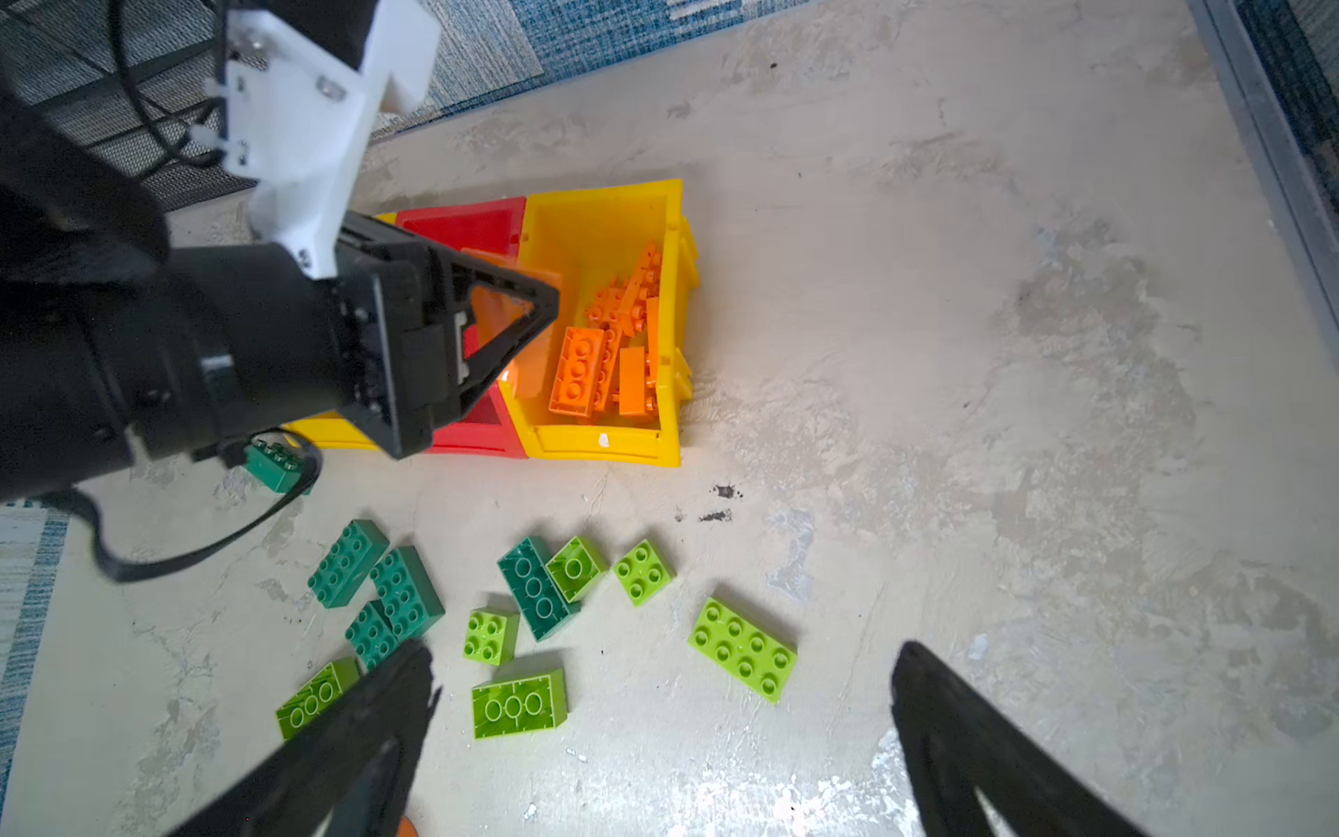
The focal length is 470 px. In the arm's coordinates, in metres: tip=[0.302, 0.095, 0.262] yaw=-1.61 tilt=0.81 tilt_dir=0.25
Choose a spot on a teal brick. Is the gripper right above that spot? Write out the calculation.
Teal brick: at (346, 565)
Going straight down, the gripper lands at: (758, 599)
Gap right in the picture: about -0.337 m
Gap up in the picture: about 0.022 m
Picture right, in the arm's axes = (cos(yaw), sin(yaw)) = (cos(-1.61), sin(-1.61)) = (-0.039, -0.999)
Picture up, in the arm's axes = (-sin(yaw), cos(yaw)) = (0.999, -0.039)
Move = gap right * picture right + gap up * picture up = -0.337 * (-0.039, -0.999) + 0.022 * (0.999, -0.039) = (0.035, 0.336) m
Goal = tip + move = (0.302, 0.095) + (0.035, 0.336) = (0.337, 0.431) m
Distance to move = sqrt(0.035^2 + 0.336^2) = 0.338 m
Lined up (within 0.02 m)? 0.338 >= 0.02, so no
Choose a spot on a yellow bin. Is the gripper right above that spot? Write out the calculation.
Yellow bin: at (588, 231)
Going straight down, the gripper lands at: (758, 599)
Gap right in the picture: about -0.111 m
Gap up in the picture: about 0.256 m
Picture right, in the arm's axes = (cos(yaw), sin(yaw)) = (cos(-1.61), sin(-1.61)) = (-0.039, -0.999)
Picture up, in the arm's axes = (-sin(yaw), cos(yaw)) = (0.999, -0.039)
Move = gap right * picture right + gap up * picture up = -0.111 * (-0.039, -0.999) + 0.256 * (0.999, -0.039) = (0.260, 0.101) m
Goal = tip + move = (0.302, 0.095) + (0.260, 0.101) = (0.562, 0.196) m
Distance to move = sqrt(0.260^2 + 0.101^2) = 0.279 m
Lined up (within 0.02 m)? 0.279 >= 0.02, so no
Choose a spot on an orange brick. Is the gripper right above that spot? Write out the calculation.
Orange brick: at (579, 361)
Going straight down, the gripper lands at: (758, 599)
Gap right in the picture: about -0.122 m
Gap up in the picture: about 0.162 m
Picture right, in the arm's axes = (cos(yaw), sin(yaw)) = (cos(-1.61), sin(-1.61)) = (-0.039, -0.999)
Picture up, in the arm's axes = (-sin(yaw), cos(yaw)) = (0.999, -0.039)
Move = gap right * picture right + gap up * picture up = -0.122 * (-0.039, -0.999) + 0.162 * (0.999, -0.039) = (0.167, 0.116) m
Goal = tip + move = (0.302, 0.095) + (0.167, 0.116) = (0.469, 0.211) m
Distance to move = sqrt(0.167^2 + 0.116^2) = 0.203 m
Lined up (within 0.02 m)? 0.203 >= 0.02, so no
